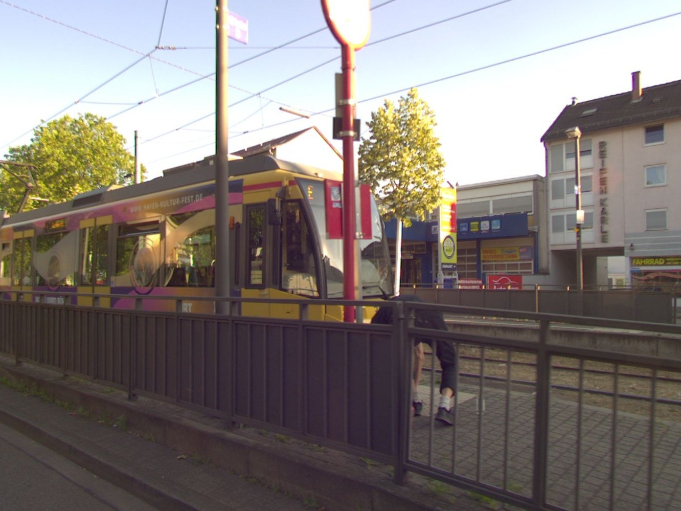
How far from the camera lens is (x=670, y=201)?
109ft

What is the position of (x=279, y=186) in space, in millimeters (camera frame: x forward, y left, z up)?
(7465, 902, 975)

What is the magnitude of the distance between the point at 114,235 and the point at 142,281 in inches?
58.7

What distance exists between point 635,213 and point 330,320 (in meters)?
33.6

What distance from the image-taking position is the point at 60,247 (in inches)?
464

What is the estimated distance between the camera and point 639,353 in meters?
9.53

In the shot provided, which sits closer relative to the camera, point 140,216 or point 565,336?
point 140,216

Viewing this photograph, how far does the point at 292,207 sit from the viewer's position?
864 cm

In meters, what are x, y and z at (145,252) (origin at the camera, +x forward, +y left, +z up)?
(9.30, 3.62, 0.06)

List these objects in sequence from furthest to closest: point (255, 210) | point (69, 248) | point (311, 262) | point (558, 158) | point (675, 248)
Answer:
point (558, 158), point (675, 248), point (69, 248), point (311, 262), point (255, 210)

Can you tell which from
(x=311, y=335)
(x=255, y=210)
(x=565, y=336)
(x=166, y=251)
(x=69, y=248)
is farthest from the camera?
(x=69, y=248)

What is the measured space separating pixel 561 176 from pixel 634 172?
4.57 meters

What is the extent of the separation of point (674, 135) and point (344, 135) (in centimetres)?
3683

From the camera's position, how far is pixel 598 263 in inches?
1875

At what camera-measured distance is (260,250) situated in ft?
24.8

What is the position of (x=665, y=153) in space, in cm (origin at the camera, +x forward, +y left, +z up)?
(3339, -2060, 628)

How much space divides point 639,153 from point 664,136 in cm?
162

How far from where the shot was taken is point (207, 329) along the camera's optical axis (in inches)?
314

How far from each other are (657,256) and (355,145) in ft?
119

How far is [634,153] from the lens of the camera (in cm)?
3450

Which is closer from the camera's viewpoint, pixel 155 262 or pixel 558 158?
pixel 155 262

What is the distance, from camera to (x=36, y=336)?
5879 millimetres
